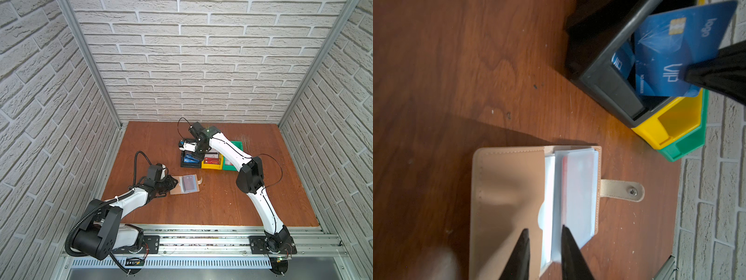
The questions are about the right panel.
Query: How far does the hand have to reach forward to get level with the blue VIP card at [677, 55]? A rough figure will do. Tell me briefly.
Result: Something like 10 cm.
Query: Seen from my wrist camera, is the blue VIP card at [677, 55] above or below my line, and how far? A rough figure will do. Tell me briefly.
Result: Estimate: 9 cm up.
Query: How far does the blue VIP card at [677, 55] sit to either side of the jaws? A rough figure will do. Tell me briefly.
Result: 13 cm right.
